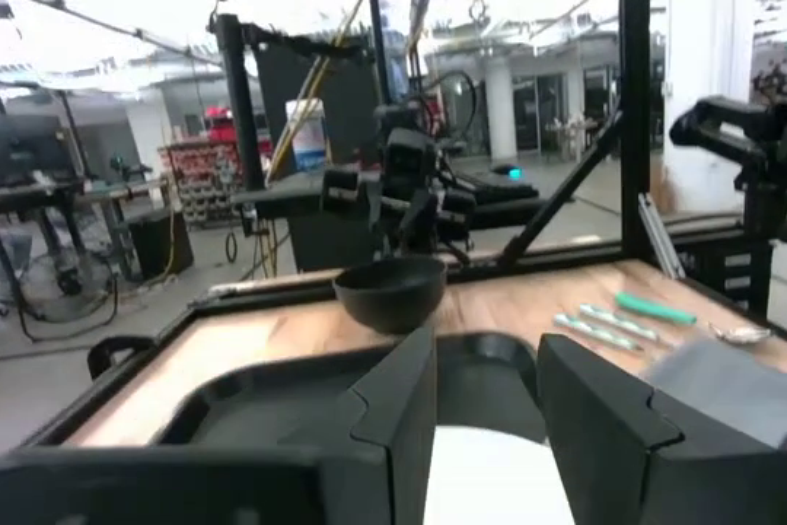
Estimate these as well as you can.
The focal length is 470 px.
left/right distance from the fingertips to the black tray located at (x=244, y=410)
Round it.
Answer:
left by 22 cm
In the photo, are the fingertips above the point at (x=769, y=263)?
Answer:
no
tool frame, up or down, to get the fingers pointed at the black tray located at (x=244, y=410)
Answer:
down
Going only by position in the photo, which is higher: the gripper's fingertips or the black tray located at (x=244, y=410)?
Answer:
the gripper's fingertips
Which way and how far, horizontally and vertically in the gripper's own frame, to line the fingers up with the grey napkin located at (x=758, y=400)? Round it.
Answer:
right by 24 cm and down by 17 cm
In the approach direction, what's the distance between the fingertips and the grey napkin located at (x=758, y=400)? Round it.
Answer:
22 cm
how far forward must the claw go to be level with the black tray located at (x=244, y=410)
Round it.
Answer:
31 cm
